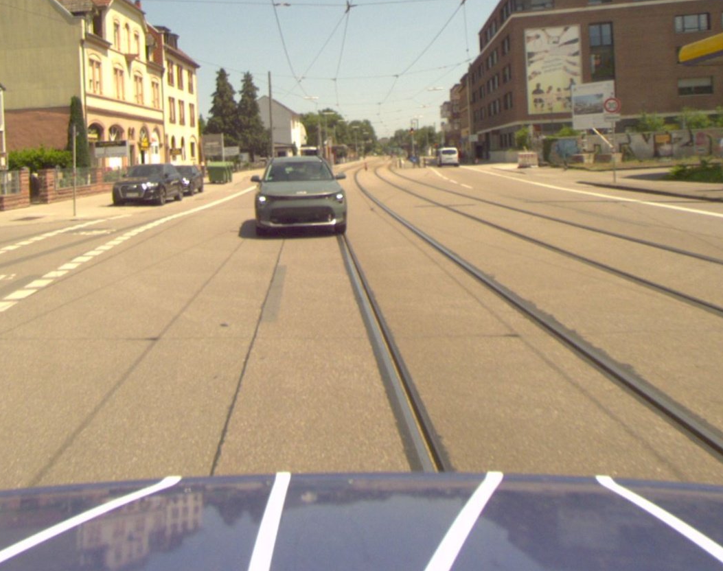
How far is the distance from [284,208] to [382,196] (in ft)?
33.5

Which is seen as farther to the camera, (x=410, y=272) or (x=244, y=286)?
(x=410, y=272)

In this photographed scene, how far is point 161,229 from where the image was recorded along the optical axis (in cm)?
1521

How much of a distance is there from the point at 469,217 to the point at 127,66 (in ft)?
113

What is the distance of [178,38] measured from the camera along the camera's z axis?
177ft

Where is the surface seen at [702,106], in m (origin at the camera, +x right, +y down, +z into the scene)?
(30.81, -16.76, 59.43)

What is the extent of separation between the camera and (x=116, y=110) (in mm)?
38152

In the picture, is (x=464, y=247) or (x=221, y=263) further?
(x=464, y=247)

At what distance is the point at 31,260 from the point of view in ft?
35.4

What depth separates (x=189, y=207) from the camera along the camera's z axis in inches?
912

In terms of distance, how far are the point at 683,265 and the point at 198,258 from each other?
7.07 metres

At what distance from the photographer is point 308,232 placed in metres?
13.5

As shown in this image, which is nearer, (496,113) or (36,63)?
(36,63)

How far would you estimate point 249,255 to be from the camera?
35.3 ft

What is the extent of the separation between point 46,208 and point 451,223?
16.6 meters

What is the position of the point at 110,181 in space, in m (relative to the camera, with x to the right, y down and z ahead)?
(-13.02, -5.26, 30.59)

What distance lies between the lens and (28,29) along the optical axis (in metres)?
32.9

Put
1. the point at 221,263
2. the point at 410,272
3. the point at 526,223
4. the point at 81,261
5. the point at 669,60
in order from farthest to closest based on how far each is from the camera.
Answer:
the point at 669,60
the point at 526,223
the point at 81,261
the point at 221,263
the point at 410,272

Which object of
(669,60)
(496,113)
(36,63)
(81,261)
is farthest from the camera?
(496,113)

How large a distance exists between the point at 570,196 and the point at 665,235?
900 cm

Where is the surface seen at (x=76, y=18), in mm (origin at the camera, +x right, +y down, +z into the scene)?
(-16736, -15393, 32686)

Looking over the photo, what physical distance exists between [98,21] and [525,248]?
121 ft

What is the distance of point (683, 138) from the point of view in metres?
38.8
